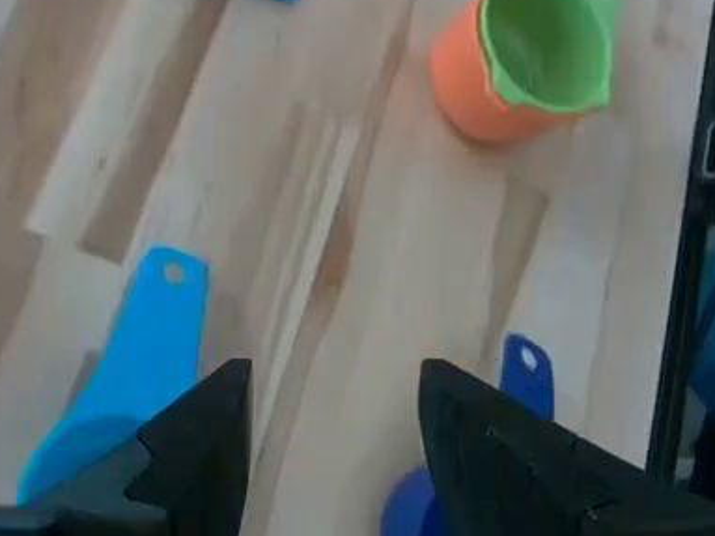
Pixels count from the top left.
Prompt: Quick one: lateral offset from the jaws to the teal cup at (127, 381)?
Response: Left 7.3 cm

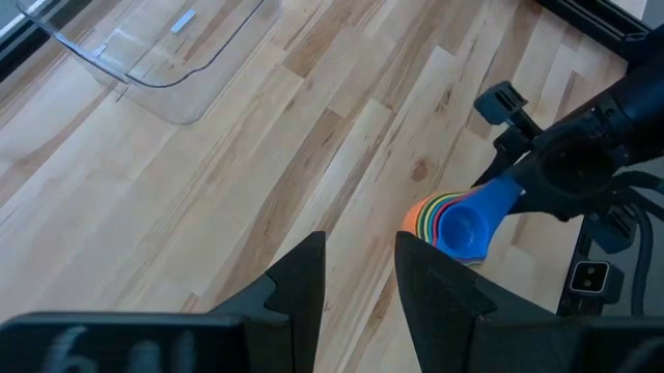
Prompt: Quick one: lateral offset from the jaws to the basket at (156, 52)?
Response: Left 23.6 cm

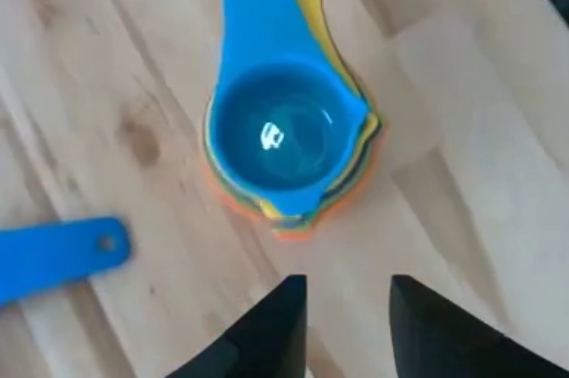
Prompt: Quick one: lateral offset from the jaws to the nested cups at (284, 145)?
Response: Left 2.3 cm

